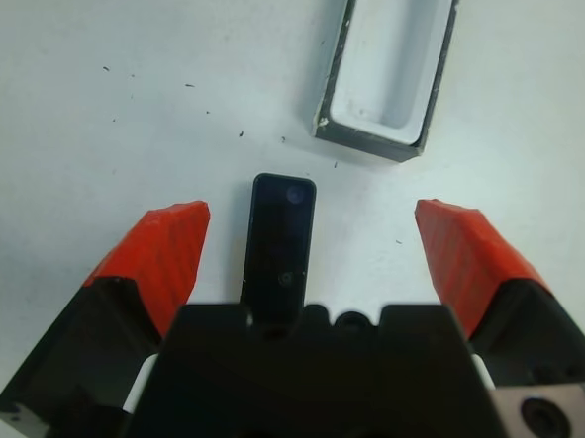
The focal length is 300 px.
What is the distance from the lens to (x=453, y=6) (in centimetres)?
13.0

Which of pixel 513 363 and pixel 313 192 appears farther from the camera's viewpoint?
pixel 313 192

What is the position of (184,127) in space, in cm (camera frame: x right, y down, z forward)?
(-4.9, -4.2, 14.0)

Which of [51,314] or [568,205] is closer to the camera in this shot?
[51,314]

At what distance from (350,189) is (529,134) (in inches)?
4.15

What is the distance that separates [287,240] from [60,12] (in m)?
0.140

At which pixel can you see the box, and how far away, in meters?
[390,65], 0.147 meters

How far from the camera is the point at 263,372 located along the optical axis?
0.048m

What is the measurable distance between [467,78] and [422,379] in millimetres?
162

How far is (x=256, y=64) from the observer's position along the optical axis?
14.3cm

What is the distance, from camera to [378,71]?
0.146 metres

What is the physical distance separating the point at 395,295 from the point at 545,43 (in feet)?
0.535

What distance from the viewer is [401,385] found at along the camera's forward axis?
45 mm

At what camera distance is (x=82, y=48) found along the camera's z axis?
136 mm

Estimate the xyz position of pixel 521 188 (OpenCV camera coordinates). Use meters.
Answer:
(0.125, -0.017, 0.155)

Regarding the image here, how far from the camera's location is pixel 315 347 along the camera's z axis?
0.170 ft

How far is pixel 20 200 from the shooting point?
13.3 cm

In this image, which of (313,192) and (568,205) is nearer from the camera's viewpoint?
(313,192)
